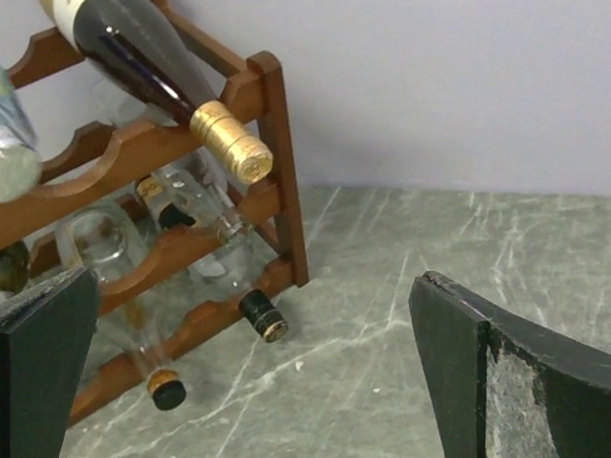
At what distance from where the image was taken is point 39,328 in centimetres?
11.1

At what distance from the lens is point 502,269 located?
0.588 meters

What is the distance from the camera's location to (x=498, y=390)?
9.5cm

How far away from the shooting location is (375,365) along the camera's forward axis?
522mm

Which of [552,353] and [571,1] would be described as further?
[571,1]

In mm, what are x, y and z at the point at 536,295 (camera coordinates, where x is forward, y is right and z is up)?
(562, 231, -67)

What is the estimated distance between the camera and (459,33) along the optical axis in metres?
0.541

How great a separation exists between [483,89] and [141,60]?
1.190 feet

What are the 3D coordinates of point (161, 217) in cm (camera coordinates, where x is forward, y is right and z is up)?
(57.0, -15.4, 1.2)

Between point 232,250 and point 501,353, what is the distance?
0.459 metres

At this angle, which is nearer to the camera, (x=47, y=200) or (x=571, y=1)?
(x=47, y=200)

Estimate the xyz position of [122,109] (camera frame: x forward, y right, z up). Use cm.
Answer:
(55.9, -19.3, 12.5)

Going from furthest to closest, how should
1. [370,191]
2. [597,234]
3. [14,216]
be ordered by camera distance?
[370,191], [597,234], [14,216]

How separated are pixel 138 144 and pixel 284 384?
0.267m

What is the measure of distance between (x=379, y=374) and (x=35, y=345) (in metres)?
0.440

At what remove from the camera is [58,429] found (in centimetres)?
12.2

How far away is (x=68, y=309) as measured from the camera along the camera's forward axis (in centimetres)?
12.7

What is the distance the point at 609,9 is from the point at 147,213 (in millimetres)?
523

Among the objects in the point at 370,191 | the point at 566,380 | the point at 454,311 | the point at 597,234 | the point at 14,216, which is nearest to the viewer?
the point at 566,380

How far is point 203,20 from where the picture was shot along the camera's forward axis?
571 mm

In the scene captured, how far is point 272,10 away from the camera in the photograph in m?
0.552

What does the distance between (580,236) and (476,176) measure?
0.130 metres

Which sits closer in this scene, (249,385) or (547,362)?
(547,362)
